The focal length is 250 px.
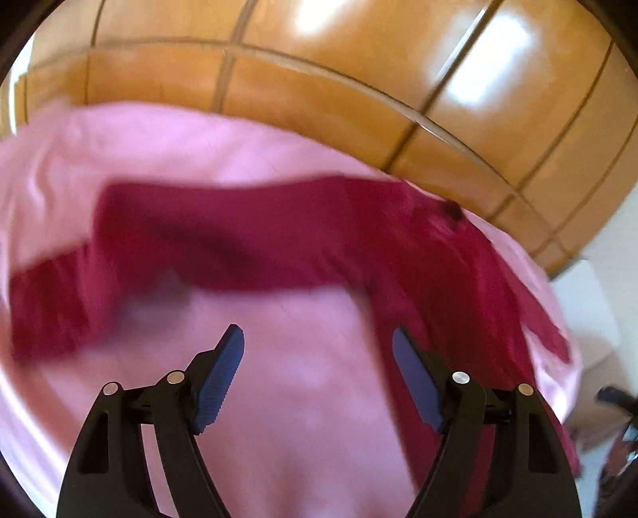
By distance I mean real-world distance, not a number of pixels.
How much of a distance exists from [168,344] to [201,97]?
1.372ft

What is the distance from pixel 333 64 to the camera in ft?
0.986

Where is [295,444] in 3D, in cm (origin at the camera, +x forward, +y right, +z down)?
(13.0, -1.6, 11.5)

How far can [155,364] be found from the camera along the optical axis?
0.406 ft

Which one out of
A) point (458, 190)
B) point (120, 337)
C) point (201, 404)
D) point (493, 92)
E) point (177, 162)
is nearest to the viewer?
point (201, 404)

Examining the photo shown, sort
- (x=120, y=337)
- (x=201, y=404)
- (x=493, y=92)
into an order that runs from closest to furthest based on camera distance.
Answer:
1. (x=201, y=404)
2. (x=120, y=337)
3. (x=493, y=92)

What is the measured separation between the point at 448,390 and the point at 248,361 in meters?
0.127

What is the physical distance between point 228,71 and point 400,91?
0.298m

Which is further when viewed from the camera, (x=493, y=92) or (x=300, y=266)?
(x=493, y=92)

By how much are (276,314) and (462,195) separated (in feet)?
1.697

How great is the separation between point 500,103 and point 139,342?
0.641m

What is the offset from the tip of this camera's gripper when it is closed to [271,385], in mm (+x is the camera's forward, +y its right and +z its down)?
(19, -33, 44)

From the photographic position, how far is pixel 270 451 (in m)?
0.121

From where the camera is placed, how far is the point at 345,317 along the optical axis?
205mm

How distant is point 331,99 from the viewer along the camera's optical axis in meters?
0.348

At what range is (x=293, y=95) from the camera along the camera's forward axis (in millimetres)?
342

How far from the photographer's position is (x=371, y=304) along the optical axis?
225mm

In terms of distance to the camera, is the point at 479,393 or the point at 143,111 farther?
the point at 143,111

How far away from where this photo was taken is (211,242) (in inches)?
7.25

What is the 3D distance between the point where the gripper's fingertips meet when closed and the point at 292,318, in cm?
6.0

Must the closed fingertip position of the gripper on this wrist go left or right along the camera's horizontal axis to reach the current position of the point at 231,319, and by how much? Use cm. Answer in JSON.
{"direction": "left", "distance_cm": 6.4}

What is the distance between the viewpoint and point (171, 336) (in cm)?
14.0

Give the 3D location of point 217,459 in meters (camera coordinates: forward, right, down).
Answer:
(0.105, -0.062, 0.115)

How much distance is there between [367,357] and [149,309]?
174mm

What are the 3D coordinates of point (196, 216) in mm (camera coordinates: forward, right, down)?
(187, -105, -44)

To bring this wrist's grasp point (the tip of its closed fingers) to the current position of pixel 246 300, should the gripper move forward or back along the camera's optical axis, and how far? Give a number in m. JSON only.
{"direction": "forward", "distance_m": 0.048}
